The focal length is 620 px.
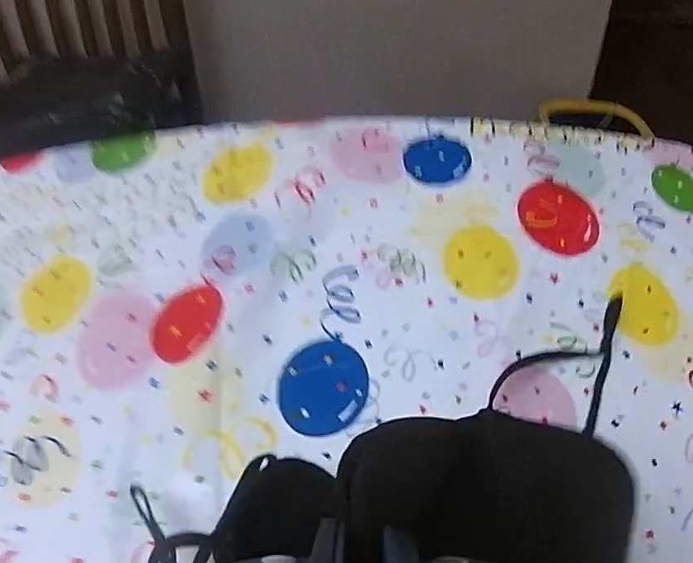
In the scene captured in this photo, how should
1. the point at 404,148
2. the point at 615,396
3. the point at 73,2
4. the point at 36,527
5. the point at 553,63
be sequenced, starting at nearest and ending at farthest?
the point at 36,527
the point at 615,396
the point at 404,148
the point at 73,2
the point at 553,63

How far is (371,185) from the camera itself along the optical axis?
316 millimetres

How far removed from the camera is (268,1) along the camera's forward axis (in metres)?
0.925

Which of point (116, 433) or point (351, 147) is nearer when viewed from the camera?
point (116, 433)

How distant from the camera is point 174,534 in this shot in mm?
209

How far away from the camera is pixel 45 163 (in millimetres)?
351

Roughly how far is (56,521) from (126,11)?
33.74 inches

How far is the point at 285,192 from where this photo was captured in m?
0.313

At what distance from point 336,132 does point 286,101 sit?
2.575ft

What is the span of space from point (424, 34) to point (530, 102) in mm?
268

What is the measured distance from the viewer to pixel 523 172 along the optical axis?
320 mm

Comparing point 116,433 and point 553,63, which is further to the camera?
point 553,63

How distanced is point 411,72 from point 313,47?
0.595ft

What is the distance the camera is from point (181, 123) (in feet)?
2.931

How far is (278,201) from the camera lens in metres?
0.310

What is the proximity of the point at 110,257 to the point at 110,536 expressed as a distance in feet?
0.466

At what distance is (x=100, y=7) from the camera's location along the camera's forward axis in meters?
0.859

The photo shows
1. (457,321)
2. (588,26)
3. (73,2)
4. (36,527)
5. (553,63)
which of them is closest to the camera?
(36,527)

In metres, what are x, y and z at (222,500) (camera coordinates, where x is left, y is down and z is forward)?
(0.047, 0.081, 0.217)

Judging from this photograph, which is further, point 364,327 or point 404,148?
point 404,148

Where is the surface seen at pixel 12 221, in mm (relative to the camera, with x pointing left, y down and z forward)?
(193, -42, 322)

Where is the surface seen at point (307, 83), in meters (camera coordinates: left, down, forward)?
(0.070, -0.355, 1.060)

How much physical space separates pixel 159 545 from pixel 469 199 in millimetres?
216
